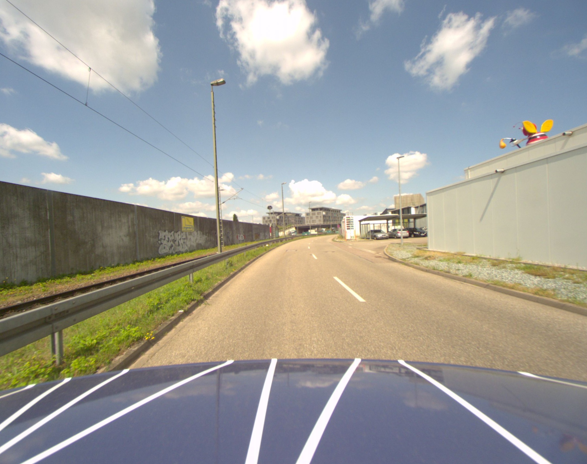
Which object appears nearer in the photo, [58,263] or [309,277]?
[309,277]

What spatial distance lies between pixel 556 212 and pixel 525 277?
2068 mm

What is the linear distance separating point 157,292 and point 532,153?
46.5 ft

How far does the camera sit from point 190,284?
640 centimetres

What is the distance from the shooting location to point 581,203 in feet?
23.2

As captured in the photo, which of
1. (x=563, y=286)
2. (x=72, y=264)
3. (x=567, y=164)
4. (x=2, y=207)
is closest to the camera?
(x=563, y=286)

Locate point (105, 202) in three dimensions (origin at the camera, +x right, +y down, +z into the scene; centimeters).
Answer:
(-1104, -171, 1359)

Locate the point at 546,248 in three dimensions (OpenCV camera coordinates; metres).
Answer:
(7.48, 0.50, 8.02)

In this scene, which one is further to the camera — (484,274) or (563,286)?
(484,274)

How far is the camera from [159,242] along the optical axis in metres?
19.2

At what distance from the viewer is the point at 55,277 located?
10294mm

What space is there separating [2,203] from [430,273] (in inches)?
632

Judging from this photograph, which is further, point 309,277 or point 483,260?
point 483,260

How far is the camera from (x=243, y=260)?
1210 cm

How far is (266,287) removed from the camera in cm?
748

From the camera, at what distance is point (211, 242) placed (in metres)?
31.1

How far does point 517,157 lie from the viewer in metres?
11.4

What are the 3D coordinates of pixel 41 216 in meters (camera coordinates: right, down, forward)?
(-11.01, -0.67, 9.90)

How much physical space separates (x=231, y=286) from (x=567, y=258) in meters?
9.56

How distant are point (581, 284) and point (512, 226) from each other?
3182 mm

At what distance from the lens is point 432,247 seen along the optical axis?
14152 millimetres

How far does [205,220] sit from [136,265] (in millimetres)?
15102

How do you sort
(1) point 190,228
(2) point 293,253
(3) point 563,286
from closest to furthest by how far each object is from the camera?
(3) point 563,286 → (2) point 293,253 → (1) point 190,228
